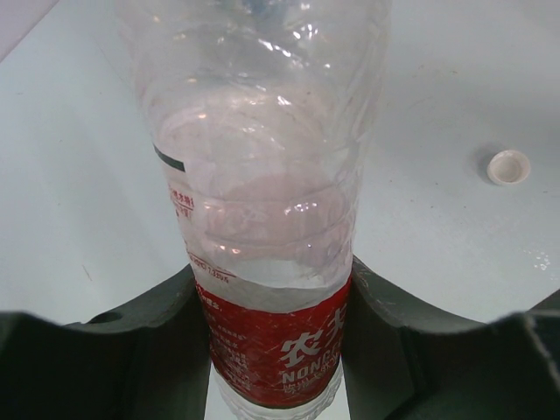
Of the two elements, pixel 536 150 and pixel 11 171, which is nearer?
pixel 536 150

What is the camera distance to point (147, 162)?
433 millimetres

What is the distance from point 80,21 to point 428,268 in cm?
58.4

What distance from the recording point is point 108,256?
1.404 ft

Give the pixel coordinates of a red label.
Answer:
[271,346]

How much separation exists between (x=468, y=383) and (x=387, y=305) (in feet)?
0.115

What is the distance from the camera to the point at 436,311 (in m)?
0.079

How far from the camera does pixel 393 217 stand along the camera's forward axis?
0.337 metres

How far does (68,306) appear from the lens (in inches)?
17.08

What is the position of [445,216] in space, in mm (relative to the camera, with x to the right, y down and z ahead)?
(155, 4, 323)

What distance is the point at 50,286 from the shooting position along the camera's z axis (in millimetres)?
447

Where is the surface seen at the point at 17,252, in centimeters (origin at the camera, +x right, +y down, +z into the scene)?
(-37.1, 5.6, 47.3)

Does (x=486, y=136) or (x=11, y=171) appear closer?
(x=486, y=136)

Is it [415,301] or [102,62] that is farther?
[102,62]

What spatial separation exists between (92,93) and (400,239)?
0.454 m

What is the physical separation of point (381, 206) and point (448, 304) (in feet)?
0.358

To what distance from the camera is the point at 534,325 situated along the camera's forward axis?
0.036 meters

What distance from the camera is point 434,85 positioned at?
0.343m
